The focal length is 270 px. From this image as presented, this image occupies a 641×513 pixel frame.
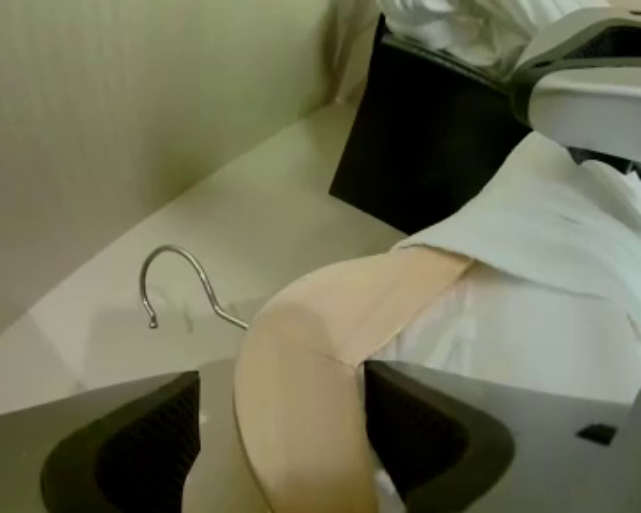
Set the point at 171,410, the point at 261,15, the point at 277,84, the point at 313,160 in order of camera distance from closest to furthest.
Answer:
the point at 171,410 → the point at 261,15 → the point at 277,84 → the point at 313,160

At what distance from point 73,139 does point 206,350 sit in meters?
0.199

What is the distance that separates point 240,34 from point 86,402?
1.086ft

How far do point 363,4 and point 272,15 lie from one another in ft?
0.973

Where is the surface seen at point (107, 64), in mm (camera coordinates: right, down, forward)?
(-148, -136, 127)

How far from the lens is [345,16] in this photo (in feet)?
1.309

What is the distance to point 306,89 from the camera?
0.439 m

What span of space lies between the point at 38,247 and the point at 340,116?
1.860ft

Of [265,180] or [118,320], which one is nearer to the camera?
[118,320]

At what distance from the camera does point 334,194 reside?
0.379m

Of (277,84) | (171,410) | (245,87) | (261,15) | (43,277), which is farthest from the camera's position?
(277,84)

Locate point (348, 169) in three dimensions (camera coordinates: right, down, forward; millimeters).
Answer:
(39, -114, 343)

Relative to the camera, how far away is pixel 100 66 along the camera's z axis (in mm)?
123

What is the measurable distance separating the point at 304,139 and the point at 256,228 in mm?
230

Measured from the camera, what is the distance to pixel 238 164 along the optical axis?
1.179 ft

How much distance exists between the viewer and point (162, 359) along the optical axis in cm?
19.0

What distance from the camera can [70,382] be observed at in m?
0.142

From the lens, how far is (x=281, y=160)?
15.45 inches

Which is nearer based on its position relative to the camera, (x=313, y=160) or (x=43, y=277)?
(x=43, y=277)

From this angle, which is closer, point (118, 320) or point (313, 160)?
point (118, 320)

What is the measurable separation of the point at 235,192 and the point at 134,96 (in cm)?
17.4

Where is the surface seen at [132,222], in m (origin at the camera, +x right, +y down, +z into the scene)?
(-0.195, -0.033, 0.238)

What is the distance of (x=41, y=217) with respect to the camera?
138 mm
